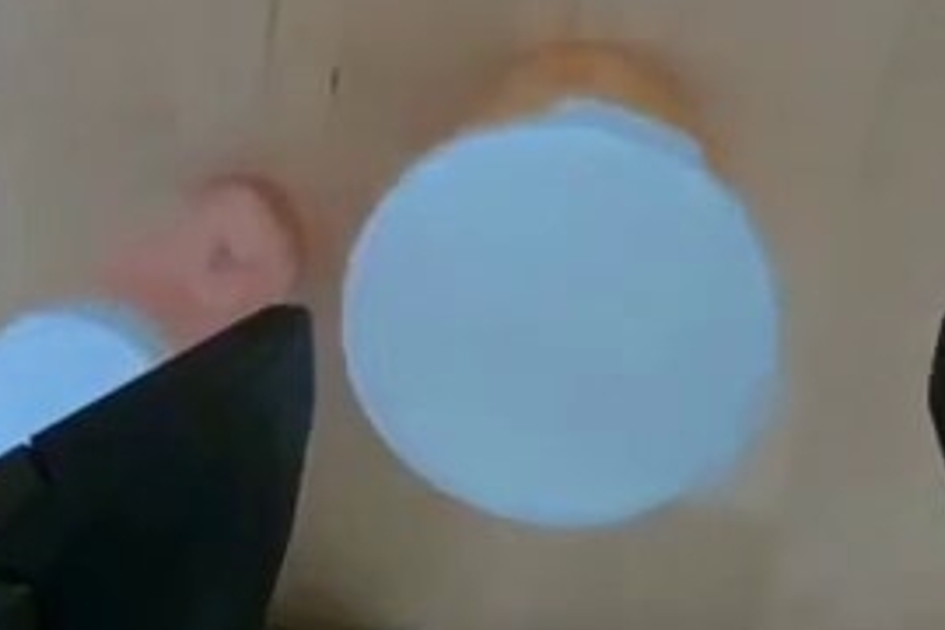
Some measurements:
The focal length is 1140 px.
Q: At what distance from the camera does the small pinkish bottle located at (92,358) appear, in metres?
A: 0.127 metres.
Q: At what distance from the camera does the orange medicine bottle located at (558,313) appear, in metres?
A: 0.117 metres.
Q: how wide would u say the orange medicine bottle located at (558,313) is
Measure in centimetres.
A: 4.6 centimetres.
